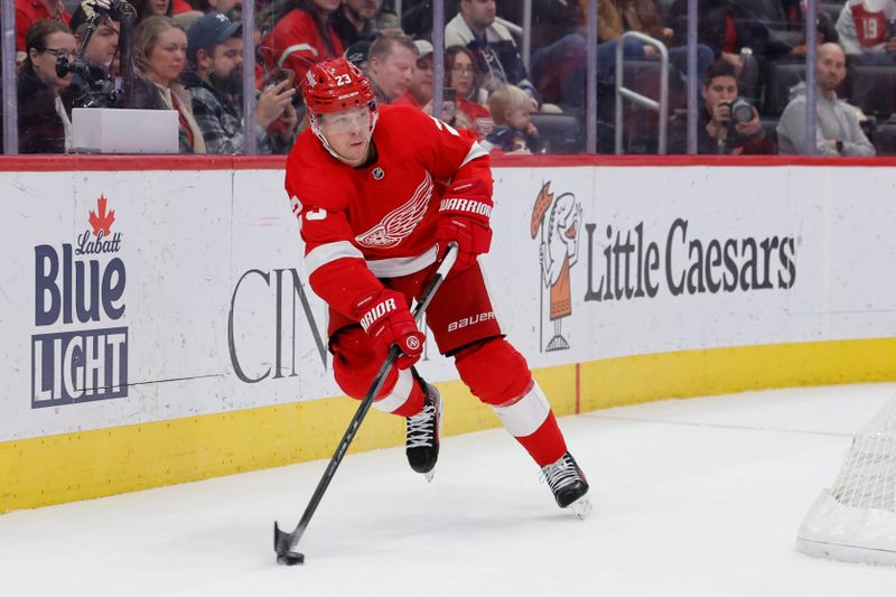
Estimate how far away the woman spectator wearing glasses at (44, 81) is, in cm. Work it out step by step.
Endpoints: (48, 18), (40, 154)
Physical size ~ 35.9 cm
Apparent size = sqrt((48 - 40)**2 + (154 - 18)**2) = 136 px
Focal length ~ 3060 px
Distance = focal length * physical size / apparent size = 3060 * 35.9 / 136 = 807.8 cm
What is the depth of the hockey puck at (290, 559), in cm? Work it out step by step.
Endpoints: (277, 558), (304, 558)
Physical size ~ 6.0 cm
Apparent size = 304 - 277 = 27 px
Distance = focal length * physical size / apparent size = 3060 * 6.0 / 27 = 680.0 cm
